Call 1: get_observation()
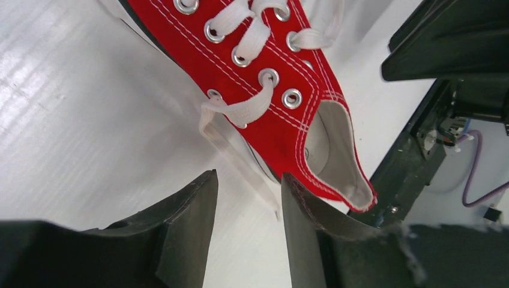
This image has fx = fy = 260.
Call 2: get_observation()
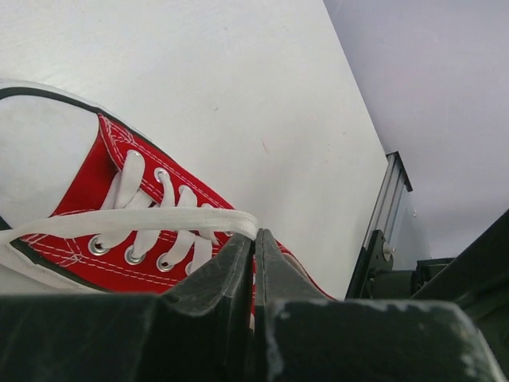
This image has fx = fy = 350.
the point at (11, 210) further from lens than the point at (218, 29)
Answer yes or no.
No
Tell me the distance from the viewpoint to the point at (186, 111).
0.26 meters
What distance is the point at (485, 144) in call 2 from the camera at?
0.56 meters
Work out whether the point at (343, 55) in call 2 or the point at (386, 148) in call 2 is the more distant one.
The point at (386, 148) in call 2
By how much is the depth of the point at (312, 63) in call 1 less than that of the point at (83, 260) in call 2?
0.02 meters
